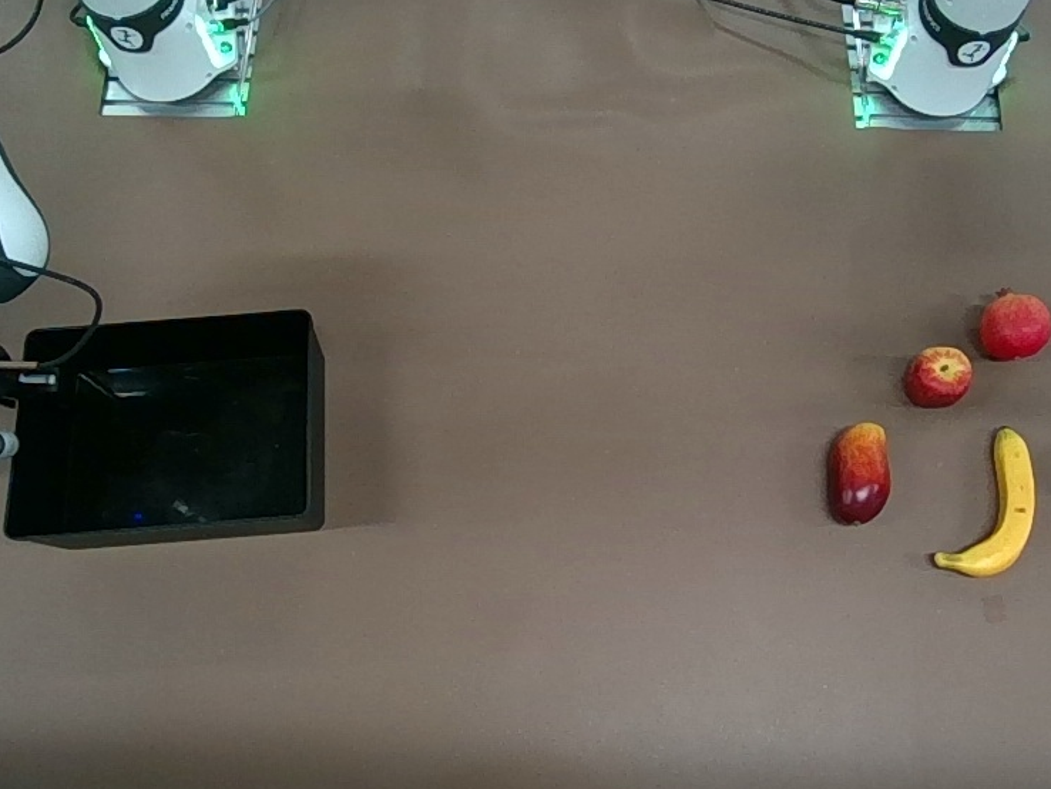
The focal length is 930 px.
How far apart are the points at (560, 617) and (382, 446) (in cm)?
29.1
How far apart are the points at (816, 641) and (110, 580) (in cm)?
79.8
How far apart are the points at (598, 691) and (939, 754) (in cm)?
36.9
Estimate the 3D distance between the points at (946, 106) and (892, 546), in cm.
61.2
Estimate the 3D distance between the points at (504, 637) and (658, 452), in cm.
28.2
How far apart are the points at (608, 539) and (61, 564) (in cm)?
62.6
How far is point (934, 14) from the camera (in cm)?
115.1
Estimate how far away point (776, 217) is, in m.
1.21
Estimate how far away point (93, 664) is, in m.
1.03
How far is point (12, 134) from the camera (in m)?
1.25
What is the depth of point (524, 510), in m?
1.08
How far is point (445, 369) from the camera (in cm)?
113.9
